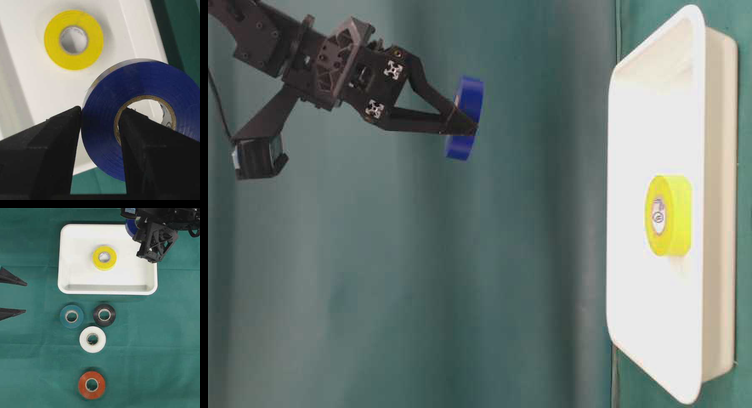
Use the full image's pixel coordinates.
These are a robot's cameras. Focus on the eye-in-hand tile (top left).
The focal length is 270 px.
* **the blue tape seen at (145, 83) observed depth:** 0.143 m
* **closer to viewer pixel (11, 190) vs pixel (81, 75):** Pixel (11, 190)
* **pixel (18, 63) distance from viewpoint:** 0.349 m
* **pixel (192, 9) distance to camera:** 0.379 m
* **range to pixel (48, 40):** 0.335 m
